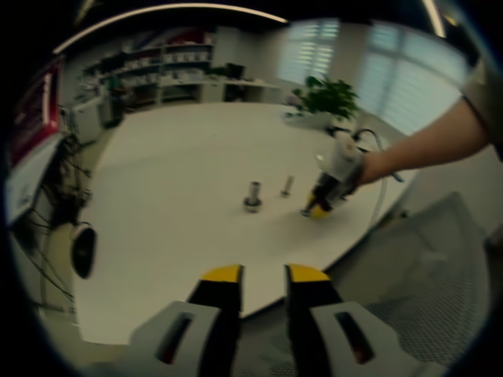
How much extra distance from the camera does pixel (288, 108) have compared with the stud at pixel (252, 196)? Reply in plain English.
It's 93.7 cm farther away.

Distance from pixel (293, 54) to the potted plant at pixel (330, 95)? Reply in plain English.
It's about 343.8 cm.

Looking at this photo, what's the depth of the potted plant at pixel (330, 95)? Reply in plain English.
About 79.5 cm.

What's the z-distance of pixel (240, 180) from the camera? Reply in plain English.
Its depth is about 42.9 cm.

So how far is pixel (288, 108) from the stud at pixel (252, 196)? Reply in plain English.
Best guess: 119.9 cm.

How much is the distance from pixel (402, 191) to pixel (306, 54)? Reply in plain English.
roughly 362.7 cm

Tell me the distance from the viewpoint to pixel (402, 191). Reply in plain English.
60.4 cm from the camera.

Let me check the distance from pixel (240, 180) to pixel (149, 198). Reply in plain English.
Close to 23.6 cm.

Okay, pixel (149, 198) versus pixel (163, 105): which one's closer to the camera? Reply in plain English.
It's pixel (149, 198).

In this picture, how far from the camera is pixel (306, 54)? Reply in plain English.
Roughly 261.3 cm.

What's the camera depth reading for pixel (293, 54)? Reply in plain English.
290.8 cm or so.

